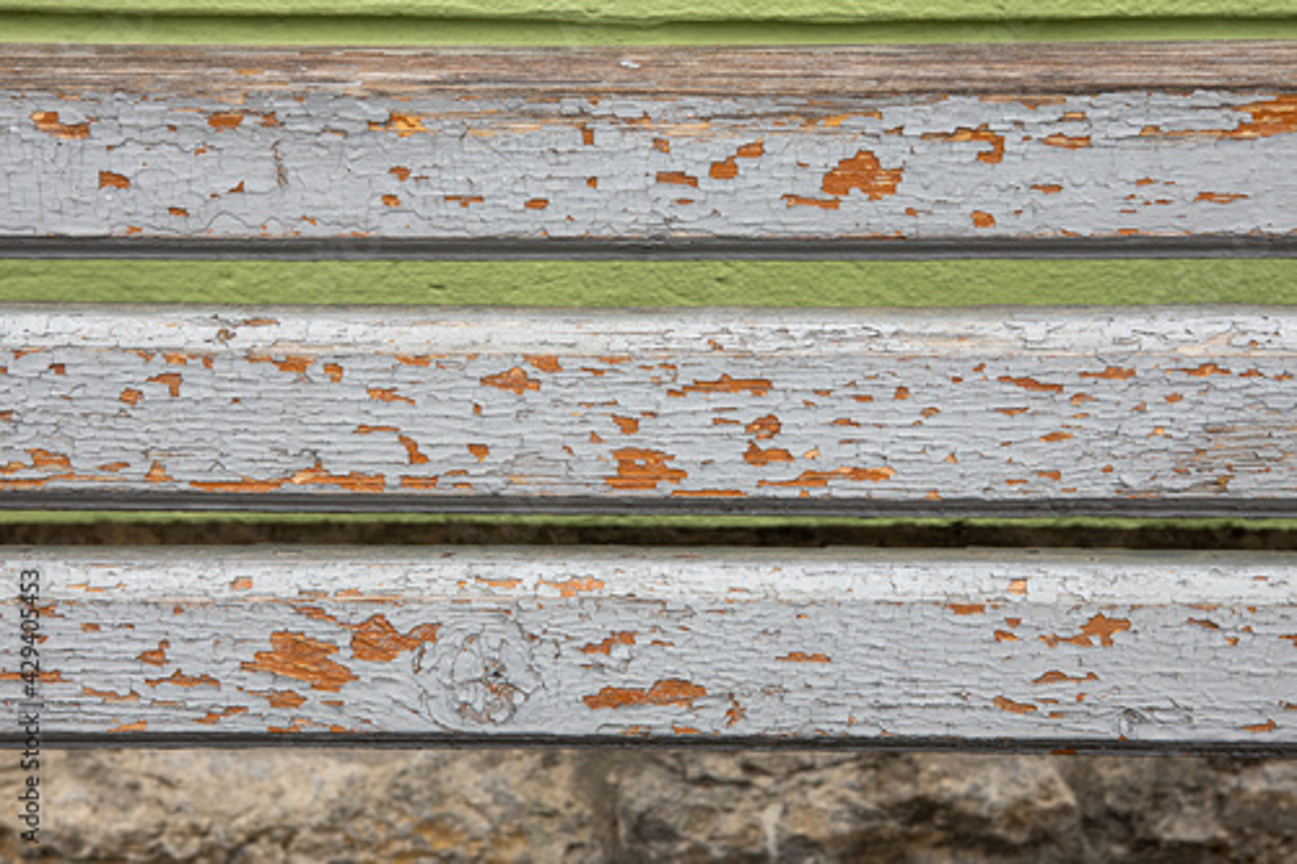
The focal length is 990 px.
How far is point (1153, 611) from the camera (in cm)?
29.5
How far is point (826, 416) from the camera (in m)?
0.29
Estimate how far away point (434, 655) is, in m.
0.30
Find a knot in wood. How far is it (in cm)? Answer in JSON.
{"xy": [475, 675], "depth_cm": 30.2}
